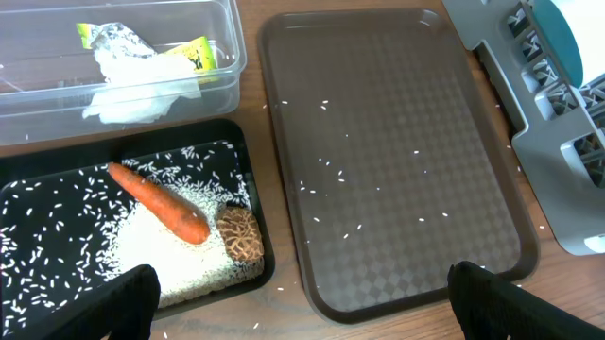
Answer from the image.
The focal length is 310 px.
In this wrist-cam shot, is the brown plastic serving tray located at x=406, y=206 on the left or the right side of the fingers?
right
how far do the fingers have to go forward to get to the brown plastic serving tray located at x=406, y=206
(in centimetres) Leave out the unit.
25.1
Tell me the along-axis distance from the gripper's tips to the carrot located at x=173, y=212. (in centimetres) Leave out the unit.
18.8
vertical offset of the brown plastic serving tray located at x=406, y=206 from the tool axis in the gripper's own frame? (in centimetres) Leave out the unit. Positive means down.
13.5
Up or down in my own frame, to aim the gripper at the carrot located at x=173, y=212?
down
